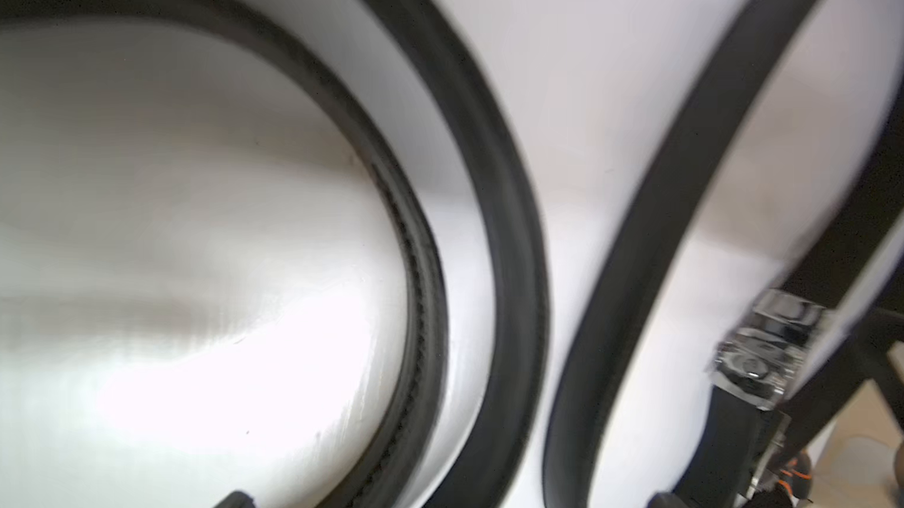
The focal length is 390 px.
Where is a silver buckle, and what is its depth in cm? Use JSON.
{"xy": [761, 351], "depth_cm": 26.9}
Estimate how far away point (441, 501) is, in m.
0.189
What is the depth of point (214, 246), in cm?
11.9
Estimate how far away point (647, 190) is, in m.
0.183
